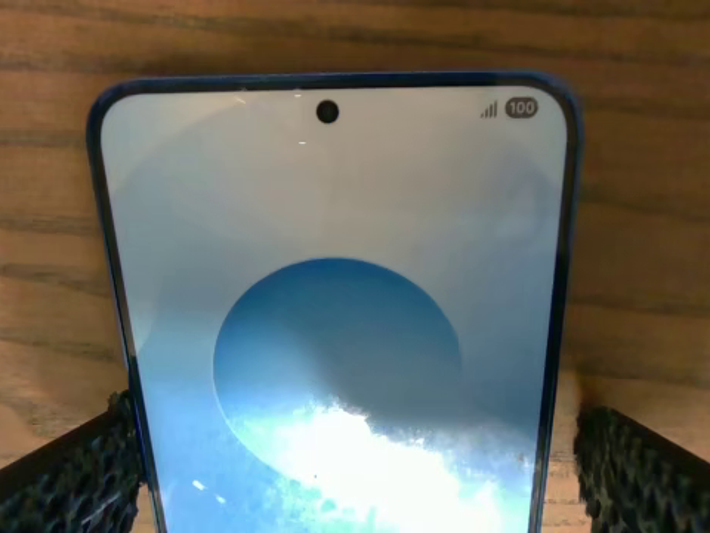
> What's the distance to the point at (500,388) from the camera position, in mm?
85mm
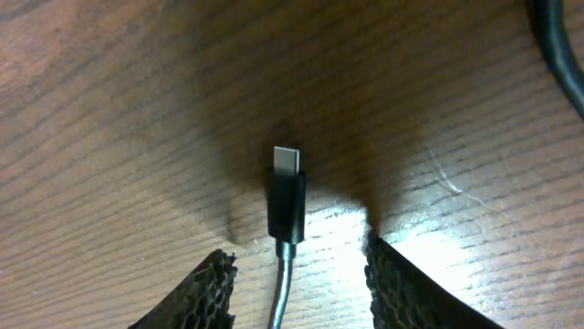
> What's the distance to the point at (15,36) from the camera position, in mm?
84mm
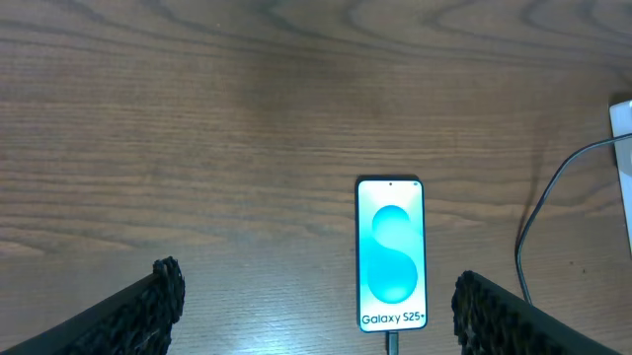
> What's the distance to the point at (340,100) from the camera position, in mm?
352mm
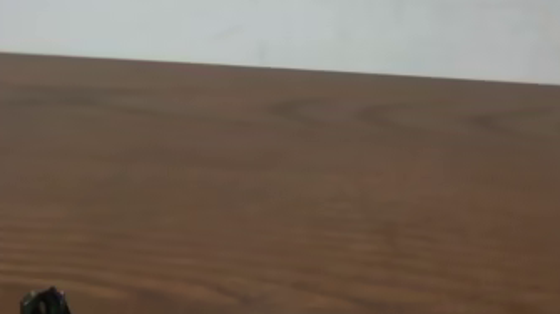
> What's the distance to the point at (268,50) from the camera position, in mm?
607mm
